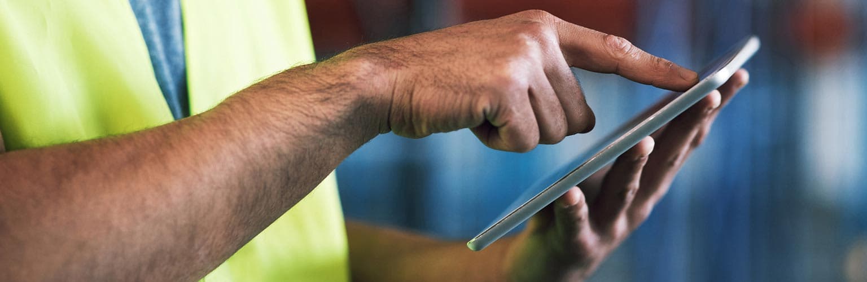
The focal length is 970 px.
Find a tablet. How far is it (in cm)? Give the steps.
Pixel: (614, 144)
Edges: (467, 246), (758, 43)
Size in the image = sqrt((758 - 467)**2 + (246 - 43)**2) = 355 px
Real size ~ 21.5 cm
Distance from the camera = focal length * real size / size in the image = 970 * 21.5 / 355 = 58.7 cm
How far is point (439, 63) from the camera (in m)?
0.59
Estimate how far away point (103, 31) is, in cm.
63.9
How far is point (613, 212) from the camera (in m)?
0.80
